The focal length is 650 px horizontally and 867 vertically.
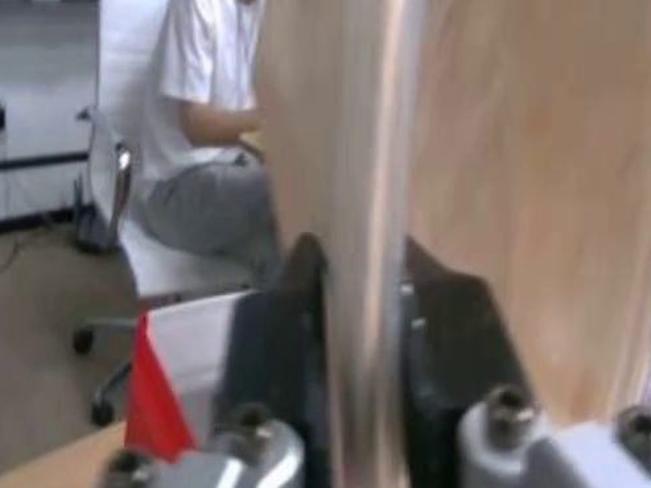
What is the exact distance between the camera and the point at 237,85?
176.4 cm

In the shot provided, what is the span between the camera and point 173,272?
1737 mm

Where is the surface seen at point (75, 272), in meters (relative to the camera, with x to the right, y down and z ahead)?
(-0.989, 0.085, 2.507)

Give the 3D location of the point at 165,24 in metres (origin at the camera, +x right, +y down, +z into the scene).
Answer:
(-0.432, -0.445, 1.713)

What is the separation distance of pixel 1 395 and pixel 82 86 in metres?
1.098

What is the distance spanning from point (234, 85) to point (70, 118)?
1.168 metres

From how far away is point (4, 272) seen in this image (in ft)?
7.826

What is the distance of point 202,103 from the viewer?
1.699 meters

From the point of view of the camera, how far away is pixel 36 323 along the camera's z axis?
2.181 meters

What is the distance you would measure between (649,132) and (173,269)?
5.407 feet

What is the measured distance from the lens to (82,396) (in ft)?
6.398

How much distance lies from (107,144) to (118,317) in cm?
68.2

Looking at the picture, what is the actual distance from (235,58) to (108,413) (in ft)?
2.888

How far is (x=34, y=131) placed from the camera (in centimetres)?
251.5

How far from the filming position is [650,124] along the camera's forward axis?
0.584ft

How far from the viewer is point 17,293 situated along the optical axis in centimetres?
229.8

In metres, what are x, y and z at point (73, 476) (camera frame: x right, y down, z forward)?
(-0.234, 0.163, 0.589)
